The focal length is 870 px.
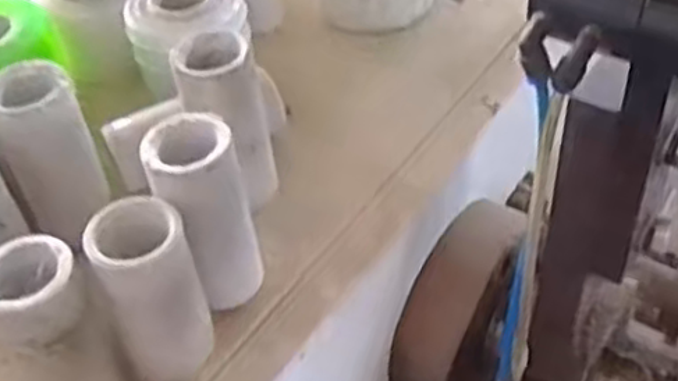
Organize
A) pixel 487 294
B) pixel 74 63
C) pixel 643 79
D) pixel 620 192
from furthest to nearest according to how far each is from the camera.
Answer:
pixel 74 63, pixel 487 294, pixel 620 192, pixel 643 79

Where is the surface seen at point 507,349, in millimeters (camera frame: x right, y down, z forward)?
(95, 90, 489)

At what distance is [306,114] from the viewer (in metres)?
0.559

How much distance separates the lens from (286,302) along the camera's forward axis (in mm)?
443

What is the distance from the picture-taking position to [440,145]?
1.673 ft

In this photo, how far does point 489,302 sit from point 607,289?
70 mm

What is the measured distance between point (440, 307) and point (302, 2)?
0.816ft

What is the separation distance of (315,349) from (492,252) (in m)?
0.138

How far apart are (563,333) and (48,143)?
290mm

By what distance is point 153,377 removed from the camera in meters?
0.406

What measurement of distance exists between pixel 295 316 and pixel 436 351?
4.56 inches

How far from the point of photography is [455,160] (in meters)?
0.502

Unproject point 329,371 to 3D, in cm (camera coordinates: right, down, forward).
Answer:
(-0.5, 9.5, 46.0)

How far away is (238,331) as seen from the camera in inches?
17.06

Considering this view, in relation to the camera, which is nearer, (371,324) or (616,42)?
(616,42)

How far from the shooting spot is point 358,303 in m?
0.457

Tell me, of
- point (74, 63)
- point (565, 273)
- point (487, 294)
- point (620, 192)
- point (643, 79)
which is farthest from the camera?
point (74, 63)

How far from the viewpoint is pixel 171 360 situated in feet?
1.317

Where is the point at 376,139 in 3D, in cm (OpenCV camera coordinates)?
(2.3, -3.1, 52.4)

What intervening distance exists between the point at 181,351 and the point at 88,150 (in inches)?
4.46

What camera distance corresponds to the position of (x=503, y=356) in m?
0.493

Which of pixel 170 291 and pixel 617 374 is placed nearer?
pixel 170 291
